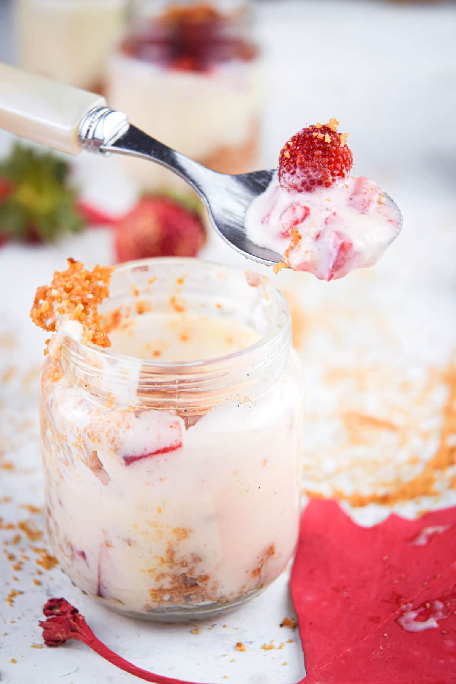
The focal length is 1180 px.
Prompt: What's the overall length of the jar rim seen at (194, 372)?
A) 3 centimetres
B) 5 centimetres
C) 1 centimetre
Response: B) 5 centimetres

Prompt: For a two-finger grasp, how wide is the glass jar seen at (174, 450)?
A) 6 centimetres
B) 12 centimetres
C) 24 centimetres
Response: A) 6 centimetres

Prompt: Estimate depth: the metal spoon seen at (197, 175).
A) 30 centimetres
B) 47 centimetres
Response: A) 30 centimetres

